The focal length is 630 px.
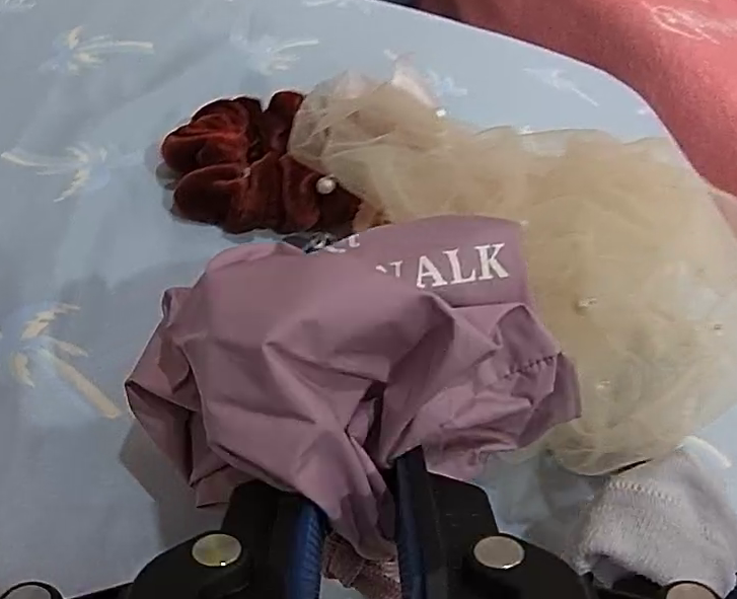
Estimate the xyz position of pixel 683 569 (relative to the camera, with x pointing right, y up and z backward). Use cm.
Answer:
(8.4, -7.3, -14.1)

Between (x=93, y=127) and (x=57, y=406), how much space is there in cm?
12.8

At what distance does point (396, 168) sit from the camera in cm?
19.9

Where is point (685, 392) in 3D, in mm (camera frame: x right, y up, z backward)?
(83, -25, -148)

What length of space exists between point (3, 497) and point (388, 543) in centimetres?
11.3

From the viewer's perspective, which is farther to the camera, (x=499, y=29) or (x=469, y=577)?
(x=499, y=29)

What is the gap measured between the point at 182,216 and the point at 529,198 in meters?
0.126

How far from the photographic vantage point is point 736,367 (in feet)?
0.490

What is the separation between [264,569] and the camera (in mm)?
80

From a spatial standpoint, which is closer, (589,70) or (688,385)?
(688,385)

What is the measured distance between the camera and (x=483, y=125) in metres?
0.330

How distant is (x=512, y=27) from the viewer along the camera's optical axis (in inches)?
23.15

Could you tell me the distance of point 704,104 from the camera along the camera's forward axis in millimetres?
454

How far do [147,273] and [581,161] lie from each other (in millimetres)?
151

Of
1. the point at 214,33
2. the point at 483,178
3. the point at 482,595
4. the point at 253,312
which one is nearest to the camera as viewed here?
the point at 482,595

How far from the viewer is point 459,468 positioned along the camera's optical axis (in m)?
0.112

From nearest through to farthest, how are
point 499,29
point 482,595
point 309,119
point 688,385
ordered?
point 482,595
point 688,385
point 309,119
point 499,29

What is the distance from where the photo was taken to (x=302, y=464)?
0.094 m

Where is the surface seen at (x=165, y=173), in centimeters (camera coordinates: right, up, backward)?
(-8.0, 4.9, -23.5)

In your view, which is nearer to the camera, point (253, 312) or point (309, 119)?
point (253, 312)

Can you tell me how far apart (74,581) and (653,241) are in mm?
184

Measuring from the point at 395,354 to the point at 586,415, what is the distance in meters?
0.075

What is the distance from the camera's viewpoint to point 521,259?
0.379 ft
